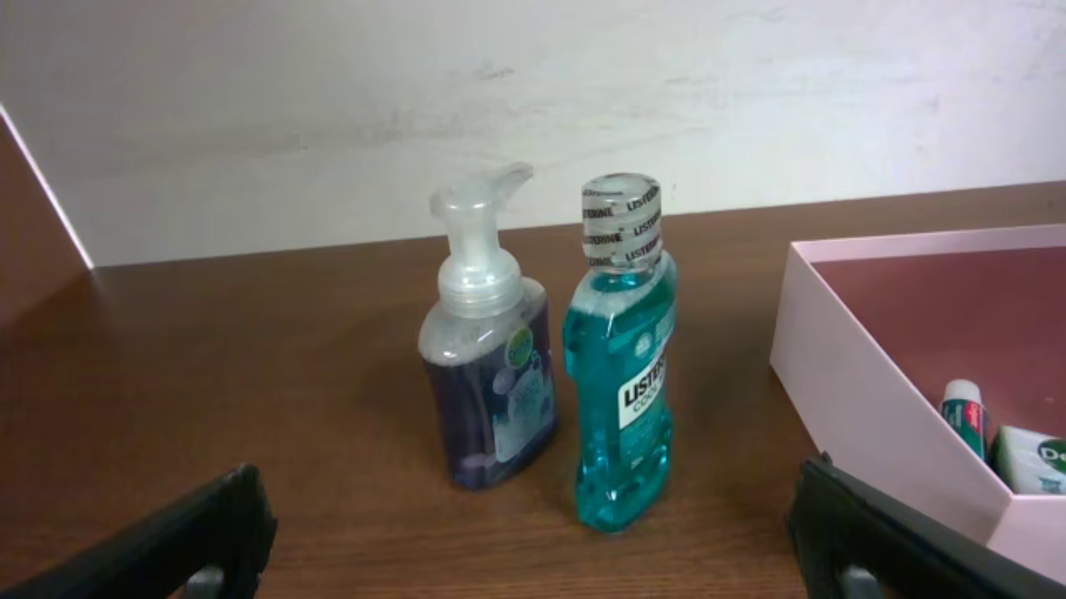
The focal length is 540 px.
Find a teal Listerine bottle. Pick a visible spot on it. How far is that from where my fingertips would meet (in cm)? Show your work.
Where the fingertips would meet: pixel (528, 491), depth ≈ 9.5 cm
Teal Listerine bottle: pixel (620, 316), depth ≈ 21.1 cm
Ahead = object depth - fingertip depth = 21.1 - 9.5 = 11.6 cm
Right of the fingertips ≈ 3.4 cm
Down from the fingertips ≈ -2.7 cm
Total distance = √(ahead² + right² + down²) = √(11.6² + 3.4² + (-2.7)²) = 12.4 cm
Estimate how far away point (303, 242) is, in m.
0.637
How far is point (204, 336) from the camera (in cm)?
48.1
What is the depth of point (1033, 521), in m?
0.171
